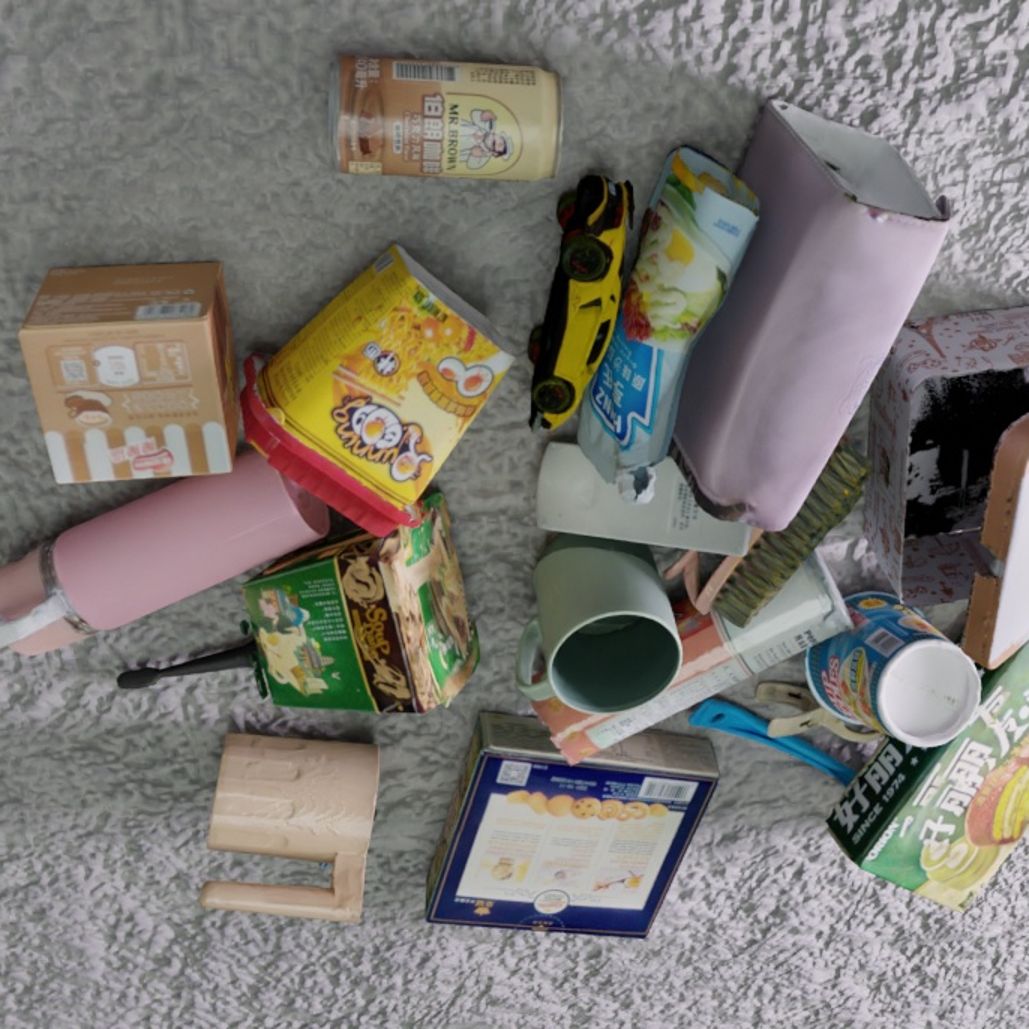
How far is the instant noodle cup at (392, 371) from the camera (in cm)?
76.3
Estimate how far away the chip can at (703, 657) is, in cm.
93.0
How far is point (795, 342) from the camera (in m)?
0.709
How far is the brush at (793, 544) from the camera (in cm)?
86.7
